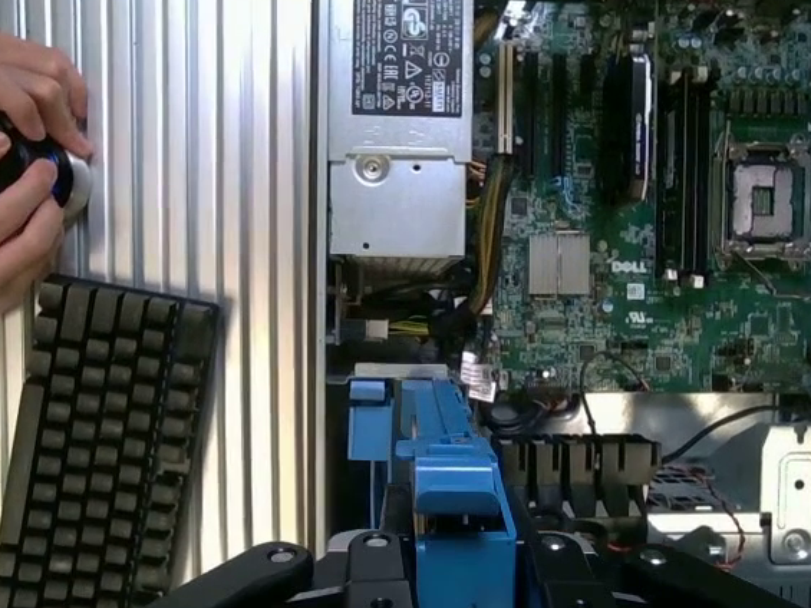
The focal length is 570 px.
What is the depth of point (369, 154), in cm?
26.0
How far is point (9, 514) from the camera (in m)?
0.396
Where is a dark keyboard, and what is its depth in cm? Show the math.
Position in the image: (114, 395)
Endpoints: (9, 469), (181, 500)
Size in the image = √((181 - 9)² + (500 - 469)²) = 175 px
Real size ≈ 12.2 cm
Depth = focal length · real size / size in the image = 570 · 12.2 / 175 = 39.7 cm
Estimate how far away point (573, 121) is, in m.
0.413
